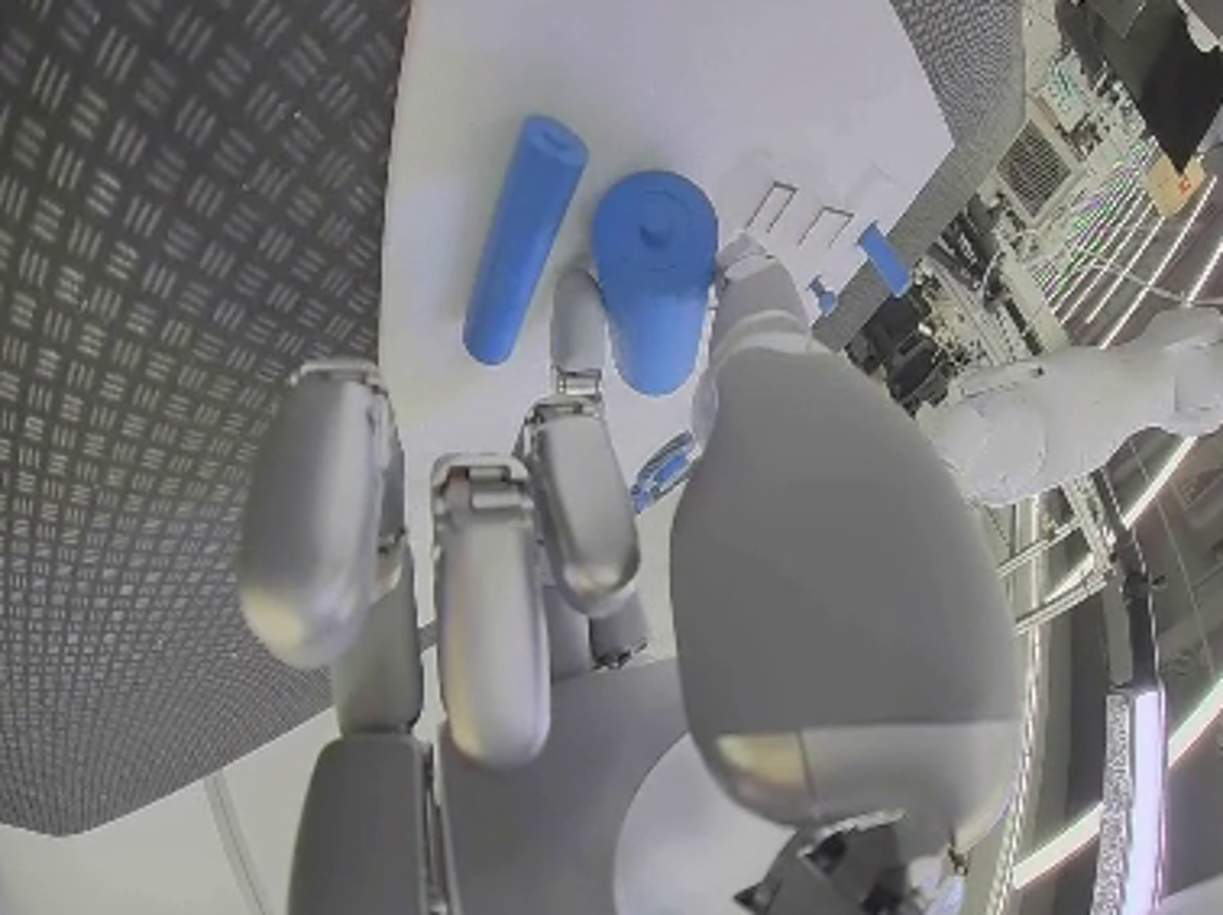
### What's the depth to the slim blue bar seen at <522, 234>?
82 mm from the camera.

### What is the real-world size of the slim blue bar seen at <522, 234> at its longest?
It's 48 mm long.

